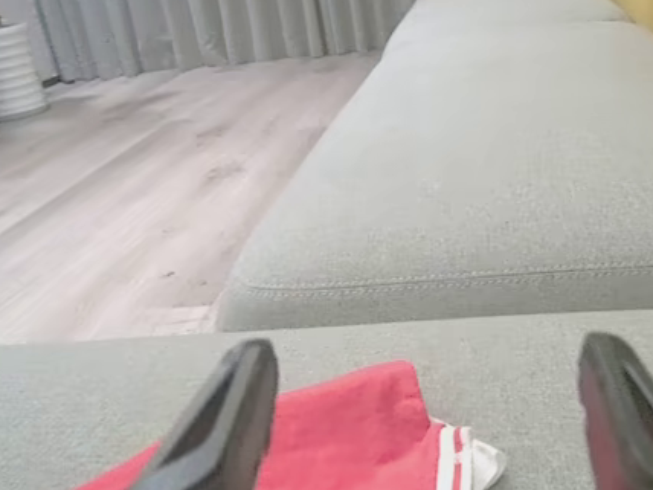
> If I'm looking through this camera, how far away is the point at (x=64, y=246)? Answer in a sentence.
It's roughly 71.1 in from the lens.
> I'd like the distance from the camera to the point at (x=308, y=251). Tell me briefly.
Maybe 25.5 in.
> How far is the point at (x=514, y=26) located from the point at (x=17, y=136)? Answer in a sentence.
The distance is about 85.0 in.
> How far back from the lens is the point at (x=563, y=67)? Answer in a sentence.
That's 41.9 in.
